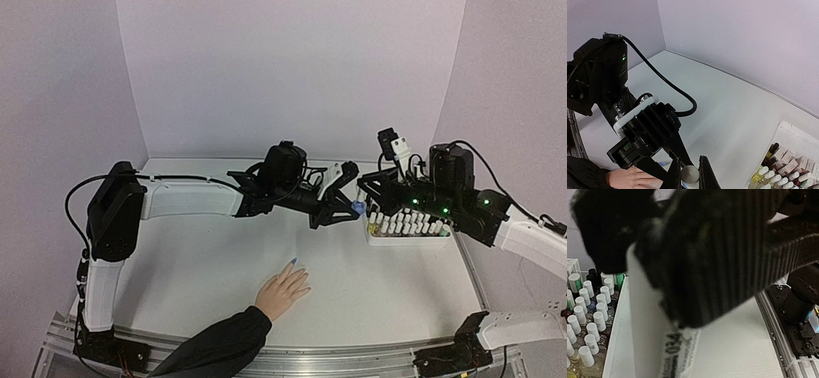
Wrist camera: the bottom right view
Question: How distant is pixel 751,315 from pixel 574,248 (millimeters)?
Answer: 439 millimeters

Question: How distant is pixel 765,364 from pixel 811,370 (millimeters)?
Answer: 94 millimeters

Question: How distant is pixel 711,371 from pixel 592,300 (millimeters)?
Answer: 240 millimeters

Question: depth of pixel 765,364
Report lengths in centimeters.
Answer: 35.4 centimeters

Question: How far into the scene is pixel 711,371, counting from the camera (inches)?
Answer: 13.1 inches

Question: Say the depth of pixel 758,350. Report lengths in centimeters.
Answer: 37.8 centimeters

